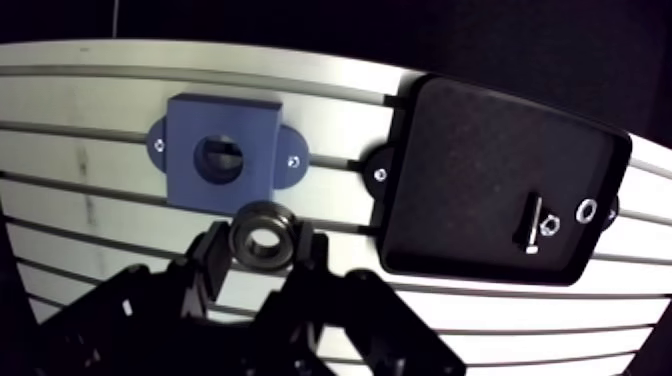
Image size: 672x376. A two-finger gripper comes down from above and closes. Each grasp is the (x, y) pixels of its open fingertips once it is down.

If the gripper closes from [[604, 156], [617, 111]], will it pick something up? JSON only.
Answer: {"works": false, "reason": "off_balance"}

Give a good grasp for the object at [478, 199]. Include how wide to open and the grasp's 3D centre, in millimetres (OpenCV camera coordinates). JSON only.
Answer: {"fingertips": [[515, 133], [541, 75]], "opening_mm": 48, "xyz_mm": [144, -69, 249]}

